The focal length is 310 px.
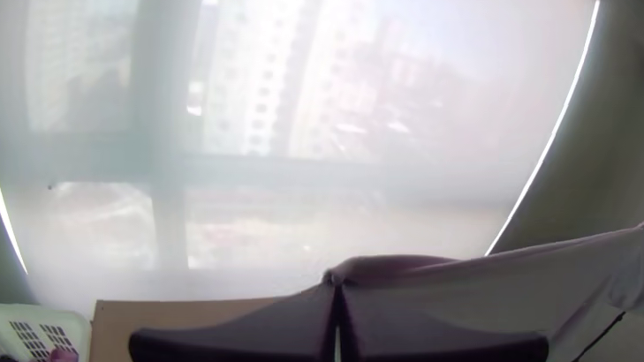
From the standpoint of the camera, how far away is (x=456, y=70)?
28.64 inches

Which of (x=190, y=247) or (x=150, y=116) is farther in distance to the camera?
(x=190, y=247)

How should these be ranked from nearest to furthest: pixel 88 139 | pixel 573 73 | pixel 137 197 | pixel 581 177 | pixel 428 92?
pixel 88 139 → pixel 137 197 → pixel 428 92 → pixel 573 73 → pixel 581 177

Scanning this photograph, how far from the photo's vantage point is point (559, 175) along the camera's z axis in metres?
1.039

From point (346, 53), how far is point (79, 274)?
38.43 inches

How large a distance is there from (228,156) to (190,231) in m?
0.241

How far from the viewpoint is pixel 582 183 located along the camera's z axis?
3.317 feet

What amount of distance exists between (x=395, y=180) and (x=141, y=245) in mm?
743

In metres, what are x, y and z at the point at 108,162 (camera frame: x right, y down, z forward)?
(-0.497, -0.055, 0.582)

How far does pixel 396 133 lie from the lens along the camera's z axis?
2.568ft

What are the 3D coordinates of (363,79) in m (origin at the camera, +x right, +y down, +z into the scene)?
(0.094, -0.239, 0.679)

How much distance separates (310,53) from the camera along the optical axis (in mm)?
615

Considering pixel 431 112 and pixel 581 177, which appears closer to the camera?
pixel 431 112

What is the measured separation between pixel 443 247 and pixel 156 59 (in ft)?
3.718

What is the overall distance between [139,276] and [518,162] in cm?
137.8

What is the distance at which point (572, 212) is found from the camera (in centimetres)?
108.5

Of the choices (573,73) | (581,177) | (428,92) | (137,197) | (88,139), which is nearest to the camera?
(88,139)

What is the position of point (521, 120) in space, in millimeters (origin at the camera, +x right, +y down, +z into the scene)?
(699, -231, 898)

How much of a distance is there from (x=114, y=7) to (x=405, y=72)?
67.9 cm

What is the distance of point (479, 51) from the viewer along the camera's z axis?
0.714 metres

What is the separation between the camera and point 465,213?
1053mm

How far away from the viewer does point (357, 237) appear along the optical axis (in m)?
0.940

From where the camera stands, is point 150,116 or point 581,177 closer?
point 150,116
